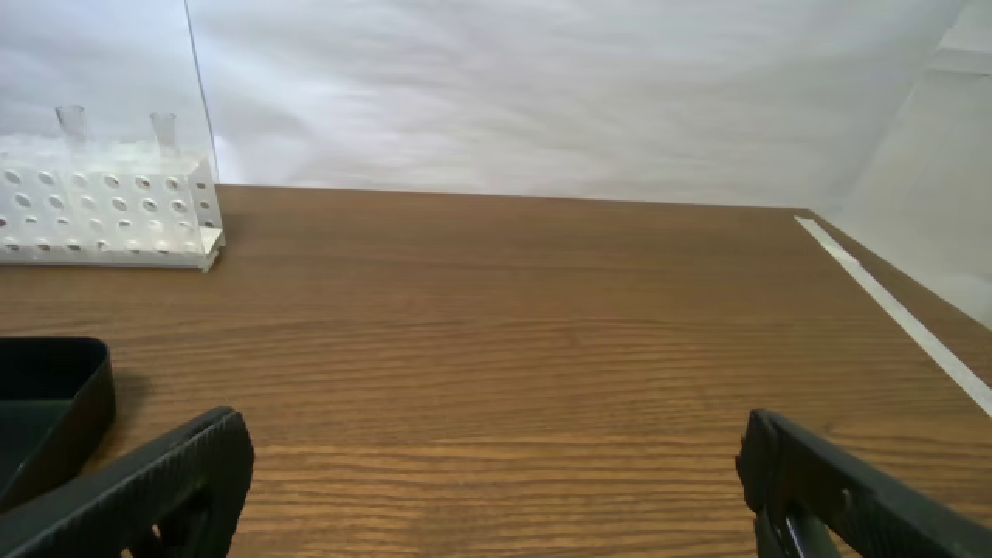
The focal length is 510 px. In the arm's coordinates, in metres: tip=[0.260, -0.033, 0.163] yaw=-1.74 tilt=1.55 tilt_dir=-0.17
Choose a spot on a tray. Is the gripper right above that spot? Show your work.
Tray: pixel (47, 402)
Where the gripper would land: below the image
Offset right in the image ≈ -0.258 m
Offset up in the image ≈ 0.151 m
Image right, in the arm's axes = (cos(yaw), sin(yaw)) = (cos(-1.74), sin(-1.74)) = (-0.168, -0.986)
Image up, in the arm's axes = (-sin(yaw), cos(yaw)) = (0.986, -0.168)
Move = offset right · image right + offset up · image up = -0.258 · (-0.168, -0.986) + 0.151 · (0.986, -0.168) = (0.192, 0.229) m
Goal = tip + move = (0.260, -0.033) + (0.192, 0.229) = (0.452, 0.196) m
Distance to move = √(0.192² + 0.229²) = 0.299 m
Lined up (within 0.02 m)? 0.299 ≥ 0.02, so no
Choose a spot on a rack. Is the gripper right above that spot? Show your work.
Rack: pixel (107, 210)
Where the gripper would land: below the image
Offset right in the image ≈ -0.307 m
Offset up in the image ≈ 0.301 m
Image right, in the arm's axes = (cos(yaw), sin(yaw)) = (cos(-1.74), sin(-1.74)) = (-0.168, -0.986)
Image up, in the arm's axes = (-sin(yaw), cos(yaw)) = (0.986, -0.168)
Move = offset right · image right + offset up · image up = -0.307 · (-0.168, -0.986) + 0.301 · (0.986, -0.168) = (0.348, 0.252) m
Goal = tip + move = (0.260, -0.033) + (0.348, 0.252) = (0.608, 0.219) m
Distance to move = √(0.348² + 0.252²) = 0.430 m
Lined up (within 0.02 m)? 0.430 ≥ 0.02, so no
